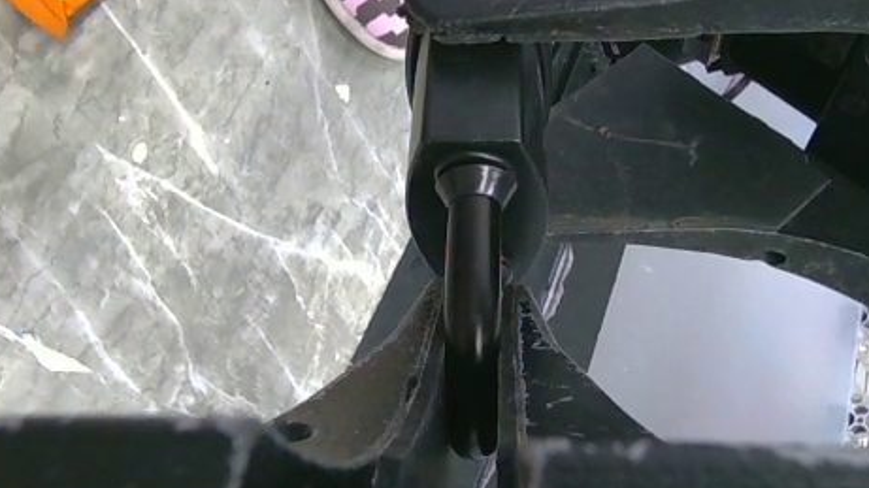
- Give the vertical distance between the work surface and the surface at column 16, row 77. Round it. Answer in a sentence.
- Its height is 0 cm.
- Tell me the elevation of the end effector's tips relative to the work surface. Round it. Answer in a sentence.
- I'd estimate 21 cm.
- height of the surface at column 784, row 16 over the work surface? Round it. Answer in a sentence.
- Its height is 28 cm.
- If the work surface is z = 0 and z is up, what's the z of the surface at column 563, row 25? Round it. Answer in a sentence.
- Its height is 25 cm.
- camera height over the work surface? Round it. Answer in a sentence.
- It's 32 cm up.
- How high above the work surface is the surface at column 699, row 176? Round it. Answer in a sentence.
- Its height is 23 cm.
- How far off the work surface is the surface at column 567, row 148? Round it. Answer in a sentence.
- It's 21 cm up.
